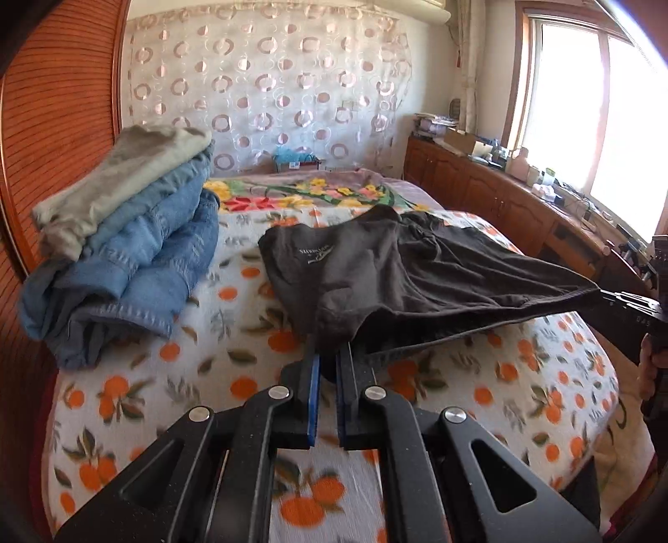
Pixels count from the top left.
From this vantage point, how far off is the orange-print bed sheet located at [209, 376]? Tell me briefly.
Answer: Close to 0.18 m.
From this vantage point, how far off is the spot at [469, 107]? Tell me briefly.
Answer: Close to 1.55 m.
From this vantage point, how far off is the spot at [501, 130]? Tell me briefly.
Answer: Close to 1.43 m.
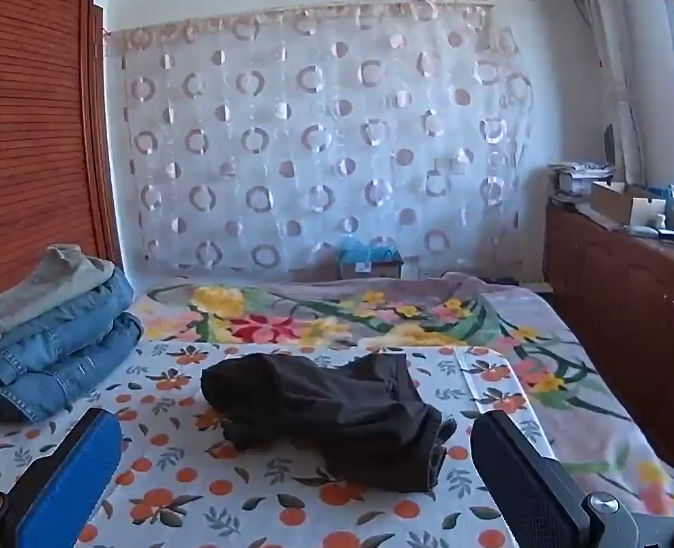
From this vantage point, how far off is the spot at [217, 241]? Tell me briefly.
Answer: Close to 2.26 m.
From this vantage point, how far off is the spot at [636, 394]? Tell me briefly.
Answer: Close to 1.22 m.
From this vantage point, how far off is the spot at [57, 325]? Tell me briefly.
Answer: Close to 0.47 m.
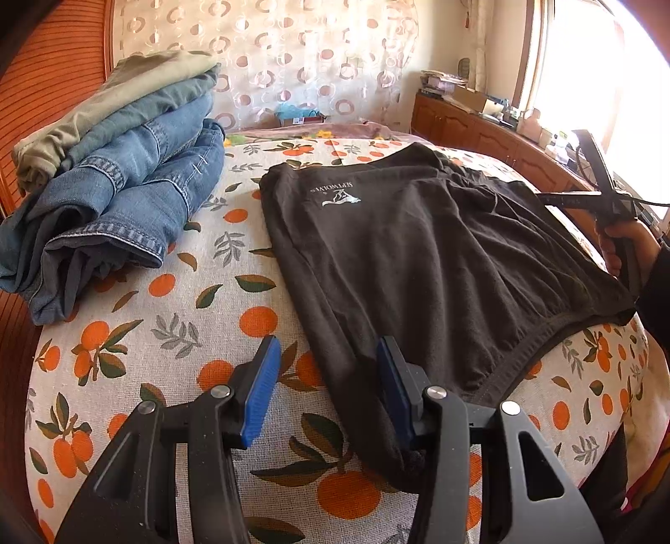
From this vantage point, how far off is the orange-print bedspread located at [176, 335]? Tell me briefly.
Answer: Close to 0.13 m.
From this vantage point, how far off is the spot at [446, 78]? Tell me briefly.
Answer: Close to 1.40 m.
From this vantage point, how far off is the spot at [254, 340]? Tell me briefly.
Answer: Close to 0.13 m.
